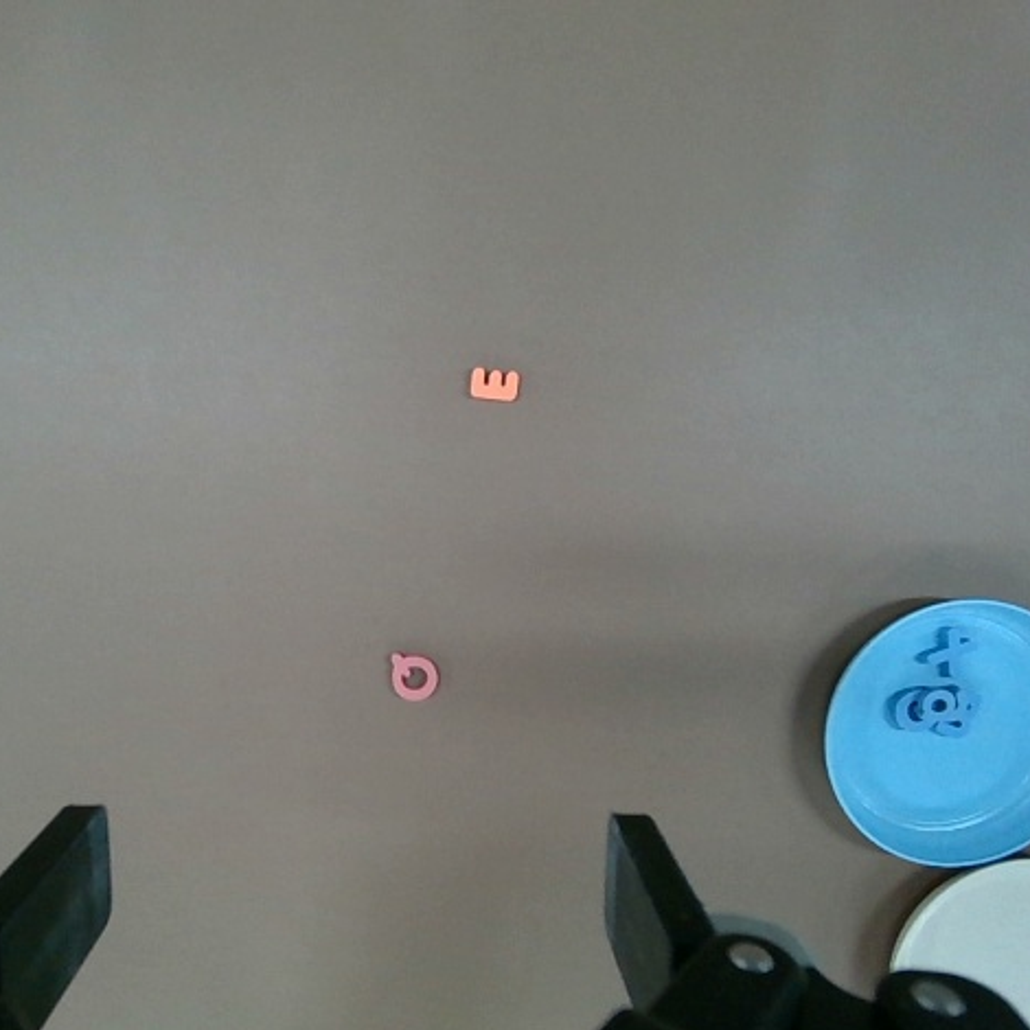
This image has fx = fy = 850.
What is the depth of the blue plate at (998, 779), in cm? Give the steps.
True size ≈ 19.9 cm
Opposite edges: (963, 599), (963, 866)
Size in the image = 866 - 599 = 267 px
Depth = focal length · true size / size in the image = 850 · 19.9 / 267 = 63.4 cm
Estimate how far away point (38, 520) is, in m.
0.602
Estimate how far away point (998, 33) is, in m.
0.569
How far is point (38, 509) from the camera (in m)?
0.601
